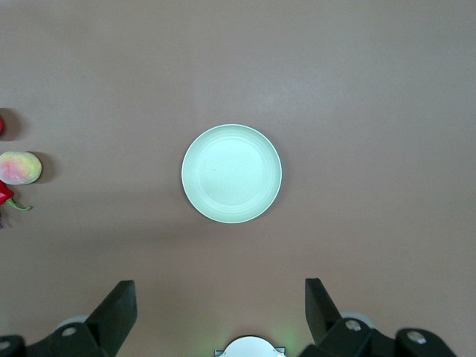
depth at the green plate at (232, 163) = 66 centimeters
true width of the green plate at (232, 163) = 23 centimeters
